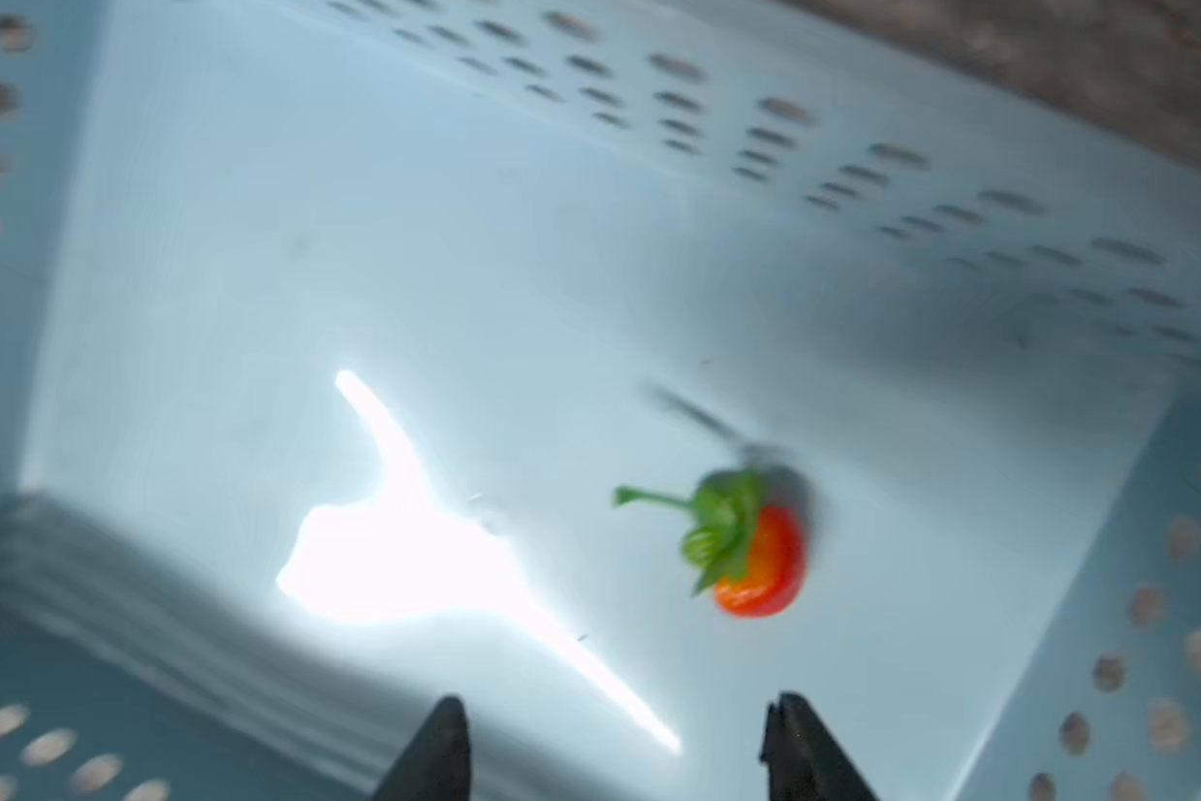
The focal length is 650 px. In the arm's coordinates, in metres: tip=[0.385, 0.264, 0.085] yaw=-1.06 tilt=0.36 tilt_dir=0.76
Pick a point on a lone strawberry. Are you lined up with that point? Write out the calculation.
Lone strawberry: at (751, 562)
Where the gripper would land: (658, 549)
Error right in the picture ~ 0.023 m
Error up in the picture ~ 0.003 m
Picture right, in the arm's axes = (cos(yaw), sin(yaw)) = (cos(-1.06), sin(-1.06)) = (0.489, -0.872)
Picture up, in the arm's axes = (-sin(yaw), cos(yaw)) = (0.872, 0.489)
Move = error right * picture right + error up * picture up = 0.023 * (0.489, -0.872) + 0.003 * (0.872, 0.489) = (0.014, -0.019) m
New position = tip + move = (0.385, 0.264) + (0.014, -0.019) = (0.399, 0.245) m
Length of the move = sqrt(0.014**2 + (-0.019)**2) = 0.024 m
Lined up (within 0.02 m)? 0.024 >= 0.02, so no
